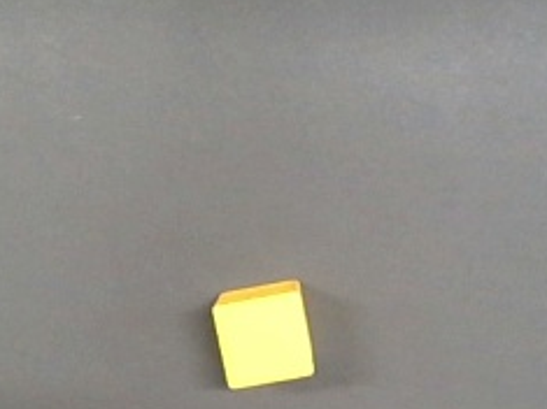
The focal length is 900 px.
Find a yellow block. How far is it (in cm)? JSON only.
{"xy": [261, 319], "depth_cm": 50.9}
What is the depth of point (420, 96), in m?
0.53
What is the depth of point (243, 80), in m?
0.54
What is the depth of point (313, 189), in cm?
54.5
